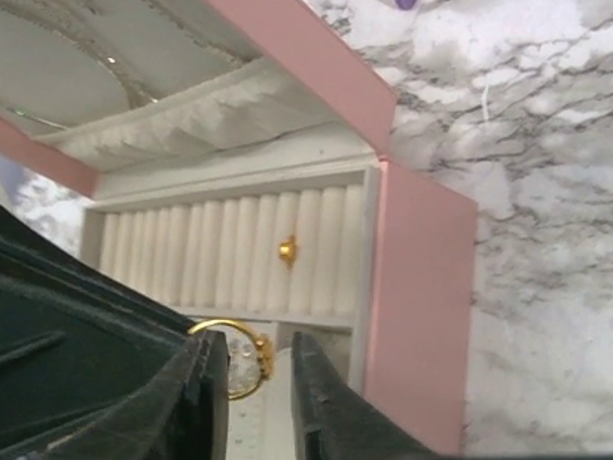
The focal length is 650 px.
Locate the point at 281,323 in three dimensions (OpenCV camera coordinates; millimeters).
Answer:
(-11, 42, 286)

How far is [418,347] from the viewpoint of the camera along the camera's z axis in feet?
0.90

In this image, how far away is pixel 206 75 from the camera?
0.887 feet

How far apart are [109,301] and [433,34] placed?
0.26m

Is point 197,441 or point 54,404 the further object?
point 54,404

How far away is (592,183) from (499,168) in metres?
0.04

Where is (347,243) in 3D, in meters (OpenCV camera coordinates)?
(0.017, 0.006, 0.281)

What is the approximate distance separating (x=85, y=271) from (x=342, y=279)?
0.14 m

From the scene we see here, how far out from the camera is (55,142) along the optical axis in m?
0.37

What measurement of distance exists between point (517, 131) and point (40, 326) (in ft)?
0.79

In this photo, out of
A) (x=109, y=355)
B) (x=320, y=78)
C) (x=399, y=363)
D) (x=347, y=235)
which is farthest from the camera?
(x=347, y=235)

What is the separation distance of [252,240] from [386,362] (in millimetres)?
101

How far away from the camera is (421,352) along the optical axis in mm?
274

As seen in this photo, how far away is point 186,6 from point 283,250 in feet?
0.38

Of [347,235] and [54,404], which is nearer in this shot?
[54,404]

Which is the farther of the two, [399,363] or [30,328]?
[399,363]

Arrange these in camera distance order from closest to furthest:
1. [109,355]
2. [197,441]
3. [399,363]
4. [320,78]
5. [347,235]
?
1. [197,441]
2. [109,355]
3. [320,78]
4. [399,363]
5. [347,235]

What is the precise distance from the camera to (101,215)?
1.341 ft

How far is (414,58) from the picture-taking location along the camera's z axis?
1.191 feet

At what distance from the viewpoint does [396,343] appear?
260 mm

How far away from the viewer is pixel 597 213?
0.920ft

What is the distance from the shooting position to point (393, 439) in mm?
84

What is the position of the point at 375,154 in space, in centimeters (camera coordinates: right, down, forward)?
(2.7, -3.0, 26.2)
